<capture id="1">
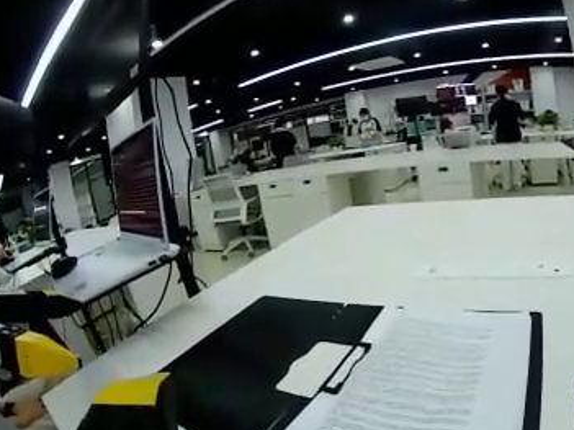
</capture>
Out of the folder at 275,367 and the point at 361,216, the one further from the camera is the point at 361,216.
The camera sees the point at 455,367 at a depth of 1 foot.
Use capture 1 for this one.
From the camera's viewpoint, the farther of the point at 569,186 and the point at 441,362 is the point at 569,186.
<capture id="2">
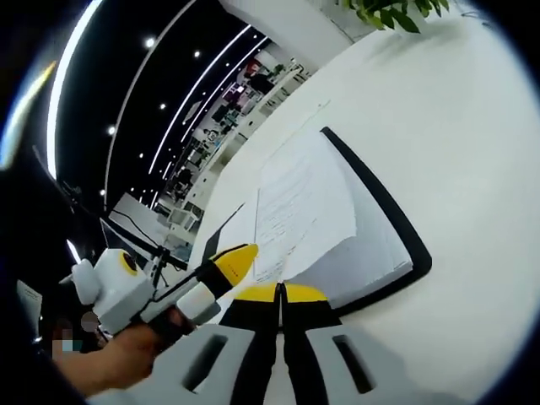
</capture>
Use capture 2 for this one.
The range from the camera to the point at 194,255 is 2 feet.
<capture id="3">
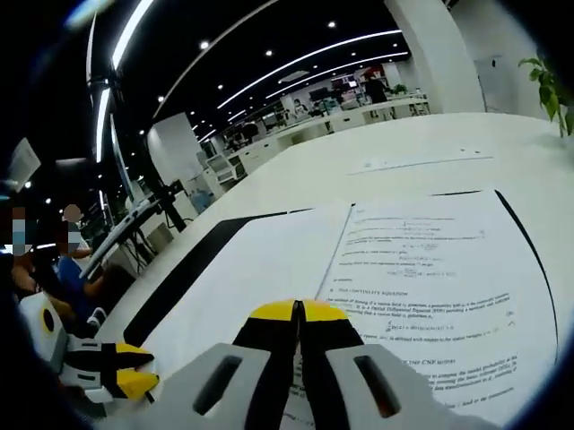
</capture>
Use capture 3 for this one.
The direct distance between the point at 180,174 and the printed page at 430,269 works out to 16 feet.
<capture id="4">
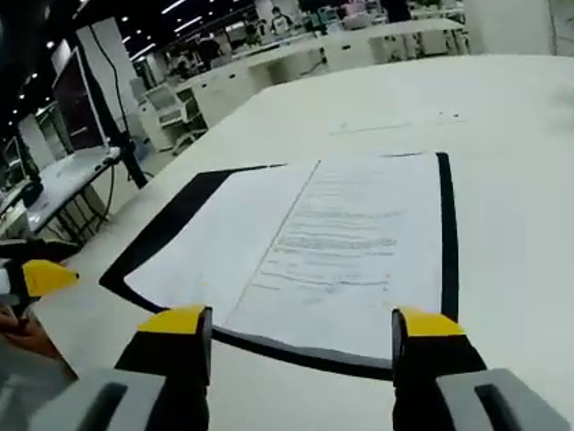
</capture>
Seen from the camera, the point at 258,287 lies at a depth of 1 foot.
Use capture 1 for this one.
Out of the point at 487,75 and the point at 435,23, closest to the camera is the point at 435,23.
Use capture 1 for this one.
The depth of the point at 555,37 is 14 feet.
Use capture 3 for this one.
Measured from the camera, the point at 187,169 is 13 feet away.
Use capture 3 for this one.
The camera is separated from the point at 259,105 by 17 feet.
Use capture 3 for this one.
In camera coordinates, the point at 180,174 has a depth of 13 feet.
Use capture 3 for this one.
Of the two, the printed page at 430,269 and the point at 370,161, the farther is the point at 370,161.
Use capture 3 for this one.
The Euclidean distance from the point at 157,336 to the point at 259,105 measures 21 feet.
